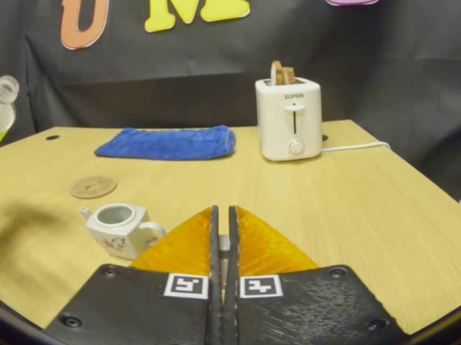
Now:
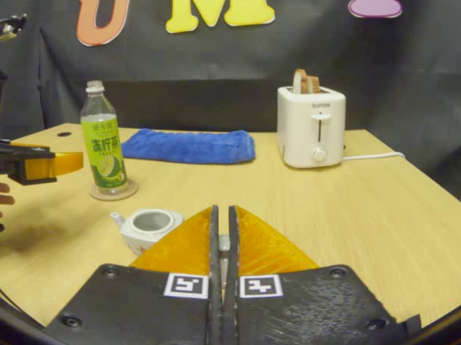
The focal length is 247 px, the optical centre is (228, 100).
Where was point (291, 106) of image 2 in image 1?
[265, 98]
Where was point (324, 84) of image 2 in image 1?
[300, 74]
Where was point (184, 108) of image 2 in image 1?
[166, 106]
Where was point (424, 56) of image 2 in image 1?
[406, 42]
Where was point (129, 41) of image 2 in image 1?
[110, 42]
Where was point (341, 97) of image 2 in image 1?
[315, 86]
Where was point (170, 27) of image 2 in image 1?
[148, 26]
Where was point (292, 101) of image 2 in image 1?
[265, 93]
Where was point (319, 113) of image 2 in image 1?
[292, 104]
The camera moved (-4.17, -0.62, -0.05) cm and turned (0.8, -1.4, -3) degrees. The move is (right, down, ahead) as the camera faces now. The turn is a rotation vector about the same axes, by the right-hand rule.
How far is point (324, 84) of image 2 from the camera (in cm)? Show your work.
Same point in image 1: (300, 74)
Lens distortion: too large to triangulate
Depth by eye ≈ 66.8 cm
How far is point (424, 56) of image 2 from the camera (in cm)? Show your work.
Same point in image 1: (406, 42)
Lens distortion: too large to triangulate
Depth by eye ≈ 52.6 cm
